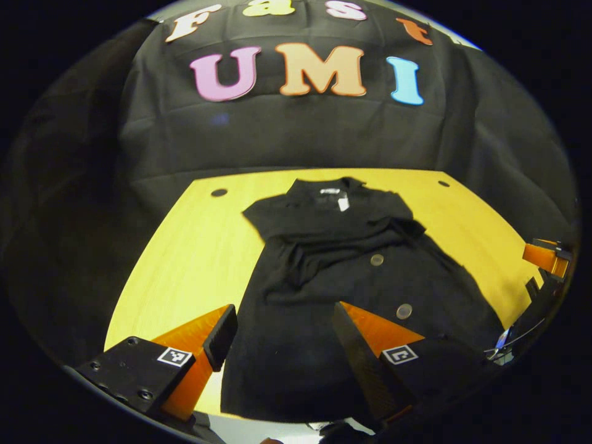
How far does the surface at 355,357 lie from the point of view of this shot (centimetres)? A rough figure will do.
Somewhere near 8 centimetres.

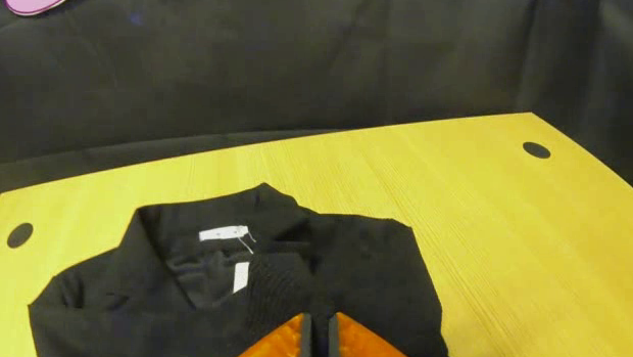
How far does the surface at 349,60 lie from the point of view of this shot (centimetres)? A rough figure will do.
Somewhere near 53 centimetres.

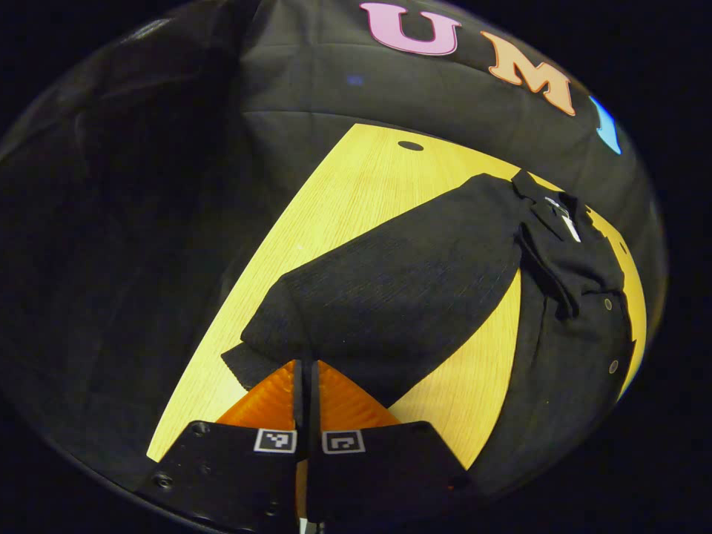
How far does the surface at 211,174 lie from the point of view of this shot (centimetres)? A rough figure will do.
Somewhere near 53 centimetres.

